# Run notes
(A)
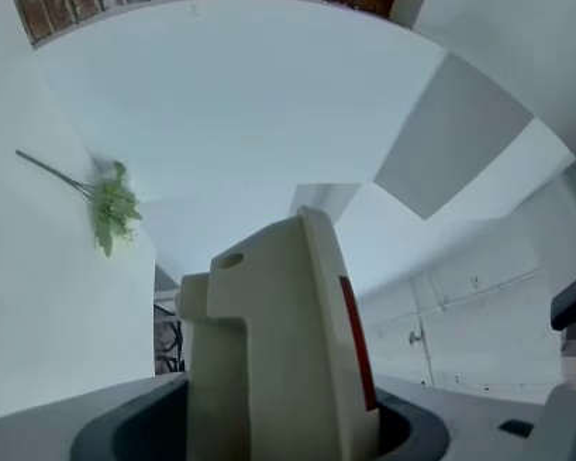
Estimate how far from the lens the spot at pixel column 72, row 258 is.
approx. 247 millimetres
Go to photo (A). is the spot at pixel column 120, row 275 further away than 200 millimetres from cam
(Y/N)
Y
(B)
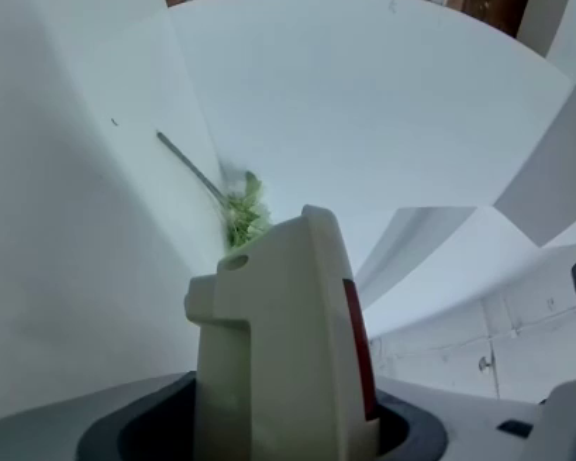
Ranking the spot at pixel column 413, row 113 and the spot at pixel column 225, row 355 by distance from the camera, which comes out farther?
the spot at pixel column 413, row 113
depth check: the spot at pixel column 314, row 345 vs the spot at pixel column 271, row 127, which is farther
the spot at pixel column 271, row 127
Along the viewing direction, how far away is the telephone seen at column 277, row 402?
approx. 57 millimetres
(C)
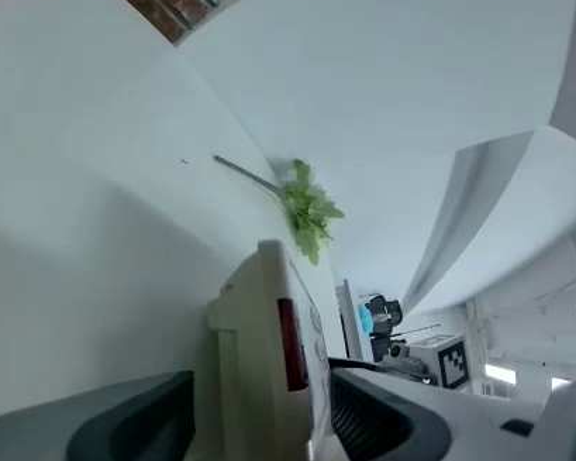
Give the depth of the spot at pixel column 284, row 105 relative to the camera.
approx. 312 millimetres
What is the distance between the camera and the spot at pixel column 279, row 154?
approx. 390 millimetres
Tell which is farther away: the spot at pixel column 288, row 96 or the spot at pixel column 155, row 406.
the spot at pixel column 288, row 96
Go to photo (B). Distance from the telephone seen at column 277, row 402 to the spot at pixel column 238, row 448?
approx. 32 millimetres
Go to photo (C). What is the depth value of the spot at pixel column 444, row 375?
approx. 176 millimetres
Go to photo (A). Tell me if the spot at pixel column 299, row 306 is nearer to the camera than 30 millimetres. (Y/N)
N
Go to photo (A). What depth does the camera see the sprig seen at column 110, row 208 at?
approx. 336 millimetres
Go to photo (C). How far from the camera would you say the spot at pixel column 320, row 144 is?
approx. 382 millimetres
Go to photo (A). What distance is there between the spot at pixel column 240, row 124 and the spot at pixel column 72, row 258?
approx. 371 millimetres
